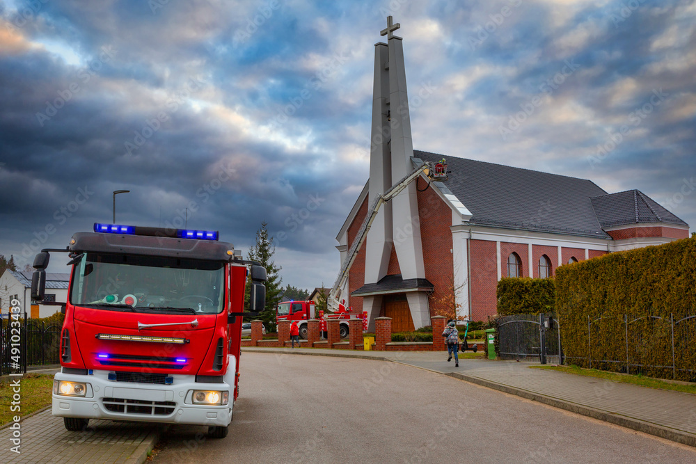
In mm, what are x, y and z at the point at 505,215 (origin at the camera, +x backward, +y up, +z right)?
(-42688, 1160, 10945)

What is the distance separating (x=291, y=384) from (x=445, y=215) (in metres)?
26.3

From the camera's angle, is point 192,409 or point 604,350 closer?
point 192,409

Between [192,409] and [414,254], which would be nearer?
[192,409]

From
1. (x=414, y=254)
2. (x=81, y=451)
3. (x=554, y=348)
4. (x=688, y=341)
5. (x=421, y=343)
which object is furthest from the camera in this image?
(x=414, y=254)

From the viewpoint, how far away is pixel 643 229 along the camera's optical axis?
46.0m

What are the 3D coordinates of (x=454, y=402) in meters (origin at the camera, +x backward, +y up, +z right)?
(-11.89, -3.30, 2.07)

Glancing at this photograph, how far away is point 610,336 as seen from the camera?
617 inches

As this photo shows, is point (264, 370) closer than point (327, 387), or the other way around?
point (327, 387)

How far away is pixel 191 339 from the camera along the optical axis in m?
7.50

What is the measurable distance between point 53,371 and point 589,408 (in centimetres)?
1447

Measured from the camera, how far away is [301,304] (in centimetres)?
4297

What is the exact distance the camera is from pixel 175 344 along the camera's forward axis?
293 inches

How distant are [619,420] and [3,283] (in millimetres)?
79347

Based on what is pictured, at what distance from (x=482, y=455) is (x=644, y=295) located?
351 inches

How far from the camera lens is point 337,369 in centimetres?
2047

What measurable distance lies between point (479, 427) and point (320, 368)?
12.4 metres

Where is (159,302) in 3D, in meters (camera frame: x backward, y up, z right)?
(-7.73, -0.89, -2.37)

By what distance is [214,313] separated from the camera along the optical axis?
7828 mm

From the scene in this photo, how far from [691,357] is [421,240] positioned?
2891 centimetres

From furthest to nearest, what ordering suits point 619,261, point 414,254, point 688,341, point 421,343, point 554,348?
point 414,254
point 421,343
point 554,348
point 619,261
point 688,341

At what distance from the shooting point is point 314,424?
941cm

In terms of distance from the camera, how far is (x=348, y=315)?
3797 centimetres
